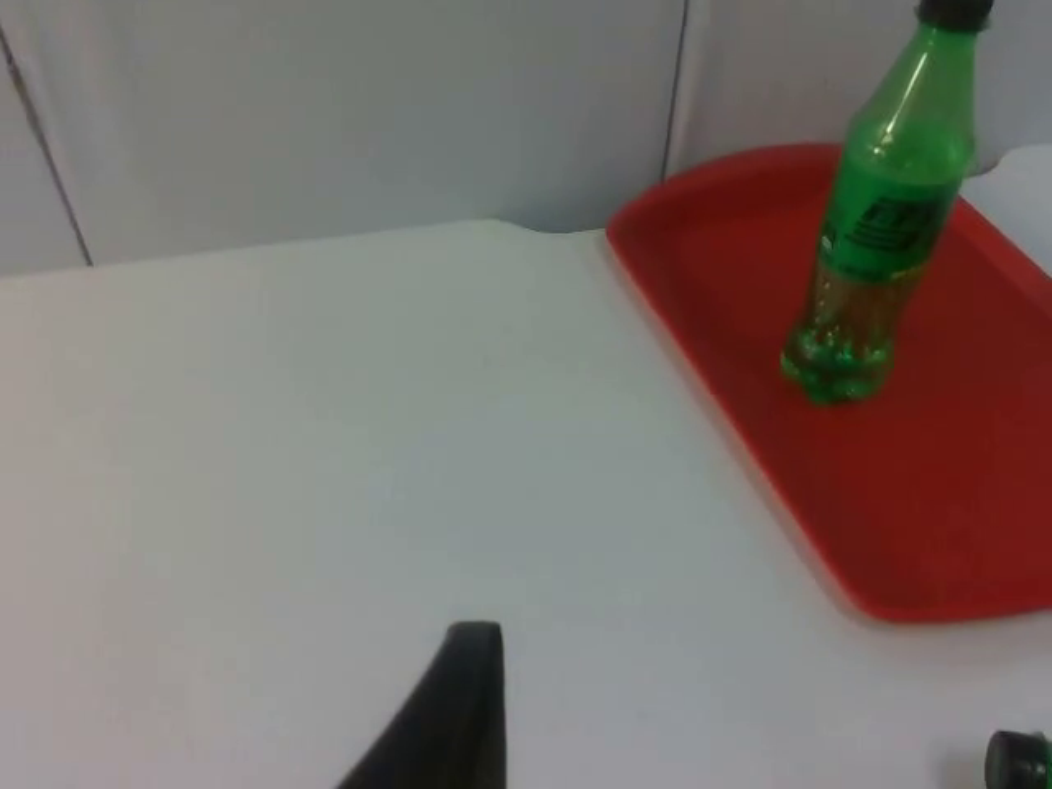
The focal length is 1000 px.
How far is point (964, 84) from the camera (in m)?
0.459
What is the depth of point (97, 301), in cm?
64.1
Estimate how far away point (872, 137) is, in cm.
47.5
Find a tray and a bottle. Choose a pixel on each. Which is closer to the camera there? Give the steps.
Tray: pixel (918, 485), depth: about 55.0 cm
Bottle: pixel (908, 156), depth: about 46.9 cm
Depths: 46.9 < 55.0
Answer: bottle
